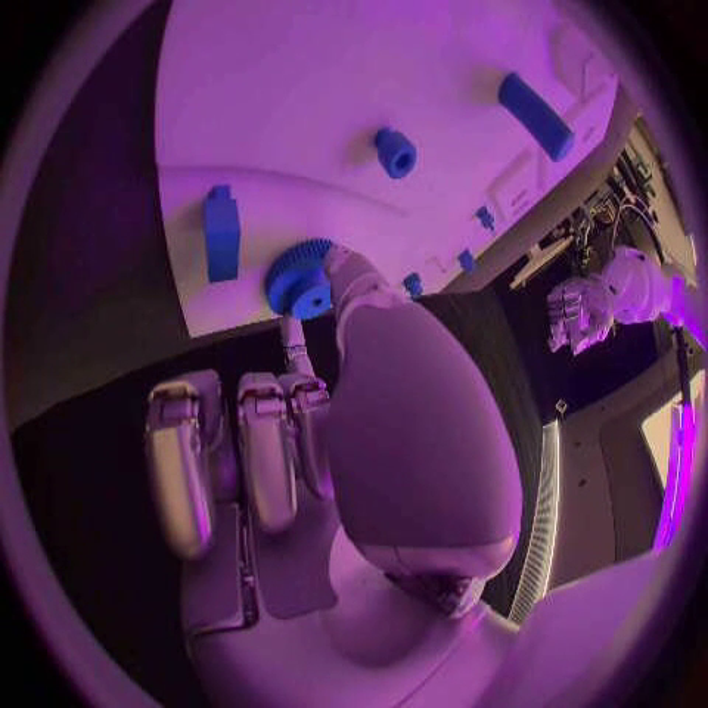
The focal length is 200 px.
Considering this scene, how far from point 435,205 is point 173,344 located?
0.739 ft

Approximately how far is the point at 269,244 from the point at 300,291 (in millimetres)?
30

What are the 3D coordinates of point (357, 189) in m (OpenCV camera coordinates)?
(0.004, -0.062, 0.081)

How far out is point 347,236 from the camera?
0.401 ft

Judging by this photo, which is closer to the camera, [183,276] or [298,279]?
[183,276]

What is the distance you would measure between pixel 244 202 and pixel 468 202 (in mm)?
178

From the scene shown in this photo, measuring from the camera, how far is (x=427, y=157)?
0.077 meters

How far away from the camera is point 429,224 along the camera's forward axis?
0.150 m

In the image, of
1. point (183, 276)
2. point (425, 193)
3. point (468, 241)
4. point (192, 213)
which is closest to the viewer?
point (192, 213)

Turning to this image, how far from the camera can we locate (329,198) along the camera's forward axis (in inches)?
3.52

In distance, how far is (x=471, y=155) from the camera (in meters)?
0.085

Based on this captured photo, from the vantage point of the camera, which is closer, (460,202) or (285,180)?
(285,180)

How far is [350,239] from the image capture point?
126 mm

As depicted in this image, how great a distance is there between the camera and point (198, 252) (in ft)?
0.245

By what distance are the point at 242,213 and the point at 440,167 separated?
4.24 inches

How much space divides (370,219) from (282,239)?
57mm

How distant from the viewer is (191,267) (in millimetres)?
78

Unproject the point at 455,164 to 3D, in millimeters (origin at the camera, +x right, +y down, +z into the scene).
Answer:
(64, -92, 89)

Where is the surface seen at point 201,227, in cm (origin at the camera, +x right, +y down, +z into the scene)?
(-6.5, -4.5, 6.6)

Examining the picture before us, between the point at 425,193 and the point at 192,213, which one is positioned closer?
the point at 192,213

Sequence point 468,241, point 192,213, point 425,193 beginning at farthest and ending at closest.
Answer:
point 468,241 > point 425,193 > point 192,213

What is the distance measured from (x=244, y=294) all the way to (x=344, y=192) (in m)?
0.082

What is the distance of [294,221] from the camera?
9.2cm
